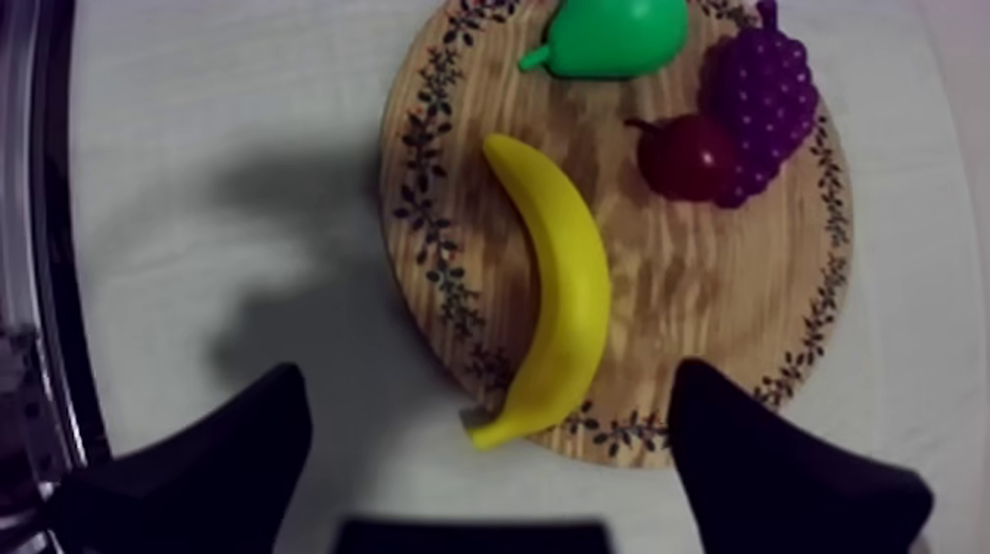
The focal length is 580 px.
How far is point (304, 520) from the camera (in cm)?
25.2
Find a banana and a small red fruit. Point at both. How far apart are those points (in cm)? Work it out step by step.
Banana: pixel (562, 360), depth ≈ 25.2 cm
Small red fruit: pixel (685, 152), depth ≈ 27.2 cm
Difference across the image ≈ 11.8 cm
Depth difference = 27.2 - 25.2 = 2.0 cm
Straight-line distance = sqrt(difference across the image^2 + depth difference^2) = sqrt(11.8^2 + 2.0^2) = 12.0 cm
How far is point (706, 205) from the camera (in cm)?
31.7
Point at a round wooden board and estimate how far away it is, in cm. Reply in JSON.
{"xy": [727, 276], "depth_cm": 31.7}
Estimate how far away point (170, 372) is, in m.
0.24
